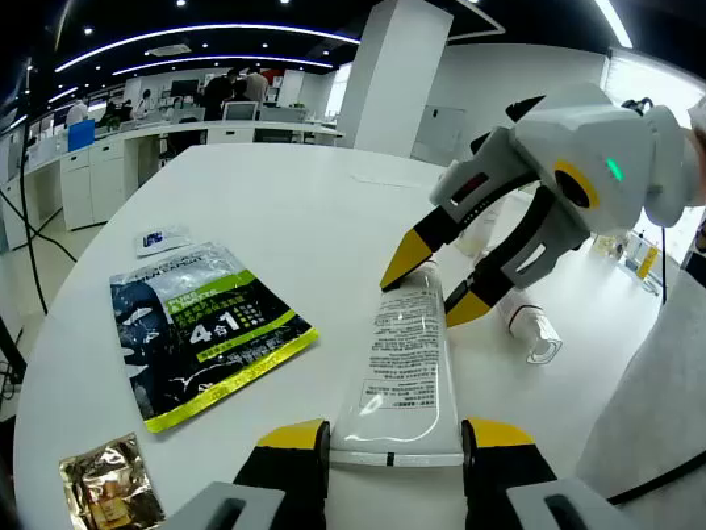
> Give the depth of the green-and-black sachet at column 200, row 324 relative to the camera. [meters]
0.157
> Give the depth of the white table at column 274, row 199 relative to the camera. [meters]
0.383
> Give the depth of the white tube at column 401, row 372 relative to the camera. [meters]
0.125
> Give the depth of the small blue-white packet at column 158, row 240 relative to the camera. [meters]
0.241
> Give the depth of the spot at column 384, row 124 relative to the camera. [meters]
2.587
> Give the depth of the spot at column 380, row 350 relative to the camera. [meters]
0.140
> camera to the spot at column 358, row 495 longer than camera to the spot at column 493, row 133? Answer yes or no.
No
